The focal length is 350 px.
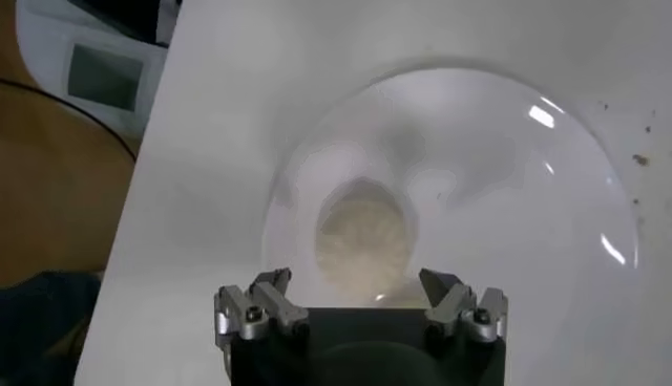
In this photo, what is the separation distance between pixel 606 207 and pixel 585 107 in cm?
9.4

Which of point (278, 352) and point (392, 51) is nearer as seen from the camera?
point (278, 352)

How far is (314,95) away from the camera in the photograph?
312 millimetres

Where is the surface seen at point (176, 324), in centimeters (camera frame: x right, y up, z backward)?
(-14.1, -11.1, -30.0)

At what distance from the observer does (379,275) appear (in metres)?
0.261

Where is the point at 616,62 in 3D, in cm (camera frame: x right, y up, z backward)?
(25.8, 12.5, -32.1)

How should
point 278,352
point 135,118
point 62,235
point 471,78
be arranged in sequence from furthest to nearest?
point 62,235, point 135,118, point 471,78, point 278,352

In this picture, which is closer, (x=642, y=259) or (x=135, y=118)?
(x=642, y=259)

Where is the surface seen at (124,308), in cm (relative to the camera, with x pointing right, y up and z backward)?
(-18.7, -9.7, -29.9)

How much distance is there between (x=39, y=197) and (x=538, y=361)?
1257 millimetres

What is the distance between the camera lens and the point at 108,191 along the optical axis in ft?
3.273

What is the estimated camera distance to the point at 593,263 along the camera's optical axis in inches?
12.09

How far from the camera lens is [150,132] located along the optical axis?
1.000 ft

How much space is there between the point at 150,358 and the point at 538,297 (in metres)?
0.344

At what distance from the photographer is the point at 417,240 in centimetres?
30.7

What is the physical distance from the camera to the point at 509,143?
0.306m

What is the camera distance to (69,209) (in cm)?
99.5

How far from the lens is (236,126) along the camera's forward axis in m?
0.308

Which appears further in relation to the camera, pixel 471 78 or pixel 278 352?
pixel 471 78

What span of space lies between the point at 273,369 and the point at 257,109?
0.235 metres

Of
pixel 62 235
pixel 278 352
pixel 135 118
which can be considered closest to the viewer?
pixel 278 352

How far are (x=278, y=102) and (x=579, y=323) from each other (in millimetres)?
332

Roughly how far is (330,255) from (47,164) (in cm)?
112.1
